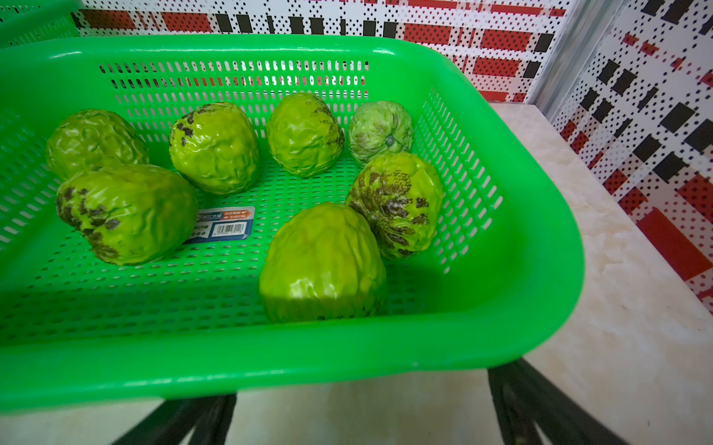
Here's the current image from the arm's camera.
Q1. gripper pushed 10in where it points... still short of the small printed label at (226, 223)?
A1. No.

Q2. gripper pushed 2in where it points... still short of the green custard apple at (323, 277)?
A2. No.

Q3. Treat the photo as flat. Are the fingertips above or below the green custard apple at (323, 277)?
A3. Below.

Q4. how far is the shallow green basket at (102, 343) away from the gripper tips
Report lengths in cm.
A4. 7.8

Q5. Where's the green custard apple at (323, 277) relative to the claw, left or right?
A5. left

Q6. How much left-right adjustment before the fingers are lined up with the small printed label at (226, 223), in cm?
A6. left 11.3

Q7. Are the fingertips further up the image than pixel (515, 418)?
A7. Yes.

